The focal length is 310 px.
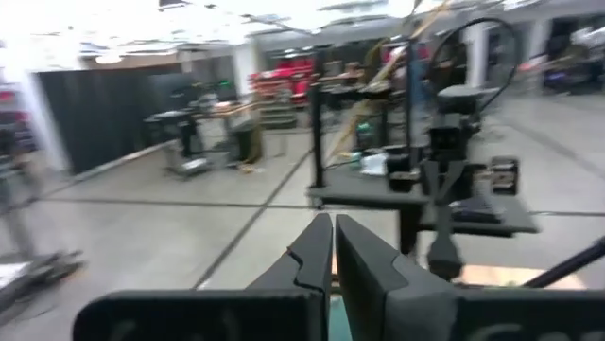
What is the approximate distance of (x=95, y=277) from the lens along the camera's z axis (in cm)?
246.5

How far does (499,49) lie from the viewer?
5.22 m

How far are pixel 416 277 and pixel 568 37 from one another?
23.510 feet

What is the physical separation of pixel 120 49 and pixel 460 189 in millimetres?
6034

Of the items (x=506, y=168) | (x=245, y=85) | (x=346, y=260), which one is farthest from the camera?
(x=245, y=85)

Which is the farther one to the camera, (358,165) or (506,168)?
(358,165)

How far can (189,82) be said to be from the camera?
13.771ft

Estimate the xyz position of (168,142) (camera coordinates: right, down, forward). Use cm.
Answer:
(-211.0, -47.5, 471.3)

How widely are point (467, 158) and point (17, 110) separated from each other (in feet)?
19.72

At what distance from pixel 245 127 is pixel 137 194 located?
5.722 ft

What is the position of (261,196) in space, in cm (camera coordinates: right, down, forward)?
(-52.2, 27.6, 365.1)

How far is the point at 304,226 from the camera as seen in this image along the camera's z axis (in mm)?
2926

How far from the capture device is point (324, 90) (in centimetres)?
110.8

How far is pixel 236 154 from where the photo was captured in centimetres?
465.0

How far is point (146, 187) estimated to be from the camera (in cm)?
426.0

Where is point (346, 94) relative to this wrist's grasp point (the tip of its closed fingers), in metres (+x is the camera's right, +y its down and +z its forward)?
(0.148, -0.321, 1.060)

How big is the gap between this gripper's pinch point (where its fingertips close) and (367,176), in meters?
1.19

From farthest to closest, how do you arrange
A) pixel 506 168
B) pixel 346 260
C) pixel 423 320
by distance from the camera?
pixel 506 168
pixel 346 260
pixel 423 320

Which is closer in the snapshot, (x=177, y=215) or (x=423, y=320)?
(x=423, y=320)

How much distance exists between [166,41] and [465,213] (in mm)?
5711

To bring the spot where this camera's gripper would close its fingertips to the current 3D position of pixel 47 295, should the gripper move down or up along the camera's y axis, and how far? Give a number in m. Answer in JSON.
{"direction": "down", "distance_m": 0.909}

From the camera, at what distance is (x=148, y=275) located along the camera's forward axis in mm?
2432

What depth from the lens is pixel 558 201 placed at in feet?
9.02

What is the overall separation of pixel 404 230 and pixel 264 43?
5.37 m

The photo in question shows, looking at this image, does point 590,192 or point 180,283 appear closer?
point 180,283

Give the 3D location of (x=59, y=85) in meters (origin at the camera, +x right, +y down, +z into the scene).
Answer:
(-3.598, -1.278, 4.421)

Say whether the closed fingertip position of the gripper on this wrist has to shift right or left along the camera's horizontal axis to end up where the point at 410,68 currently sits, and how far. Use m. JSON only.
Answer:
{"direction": "right", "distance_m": 0.314}
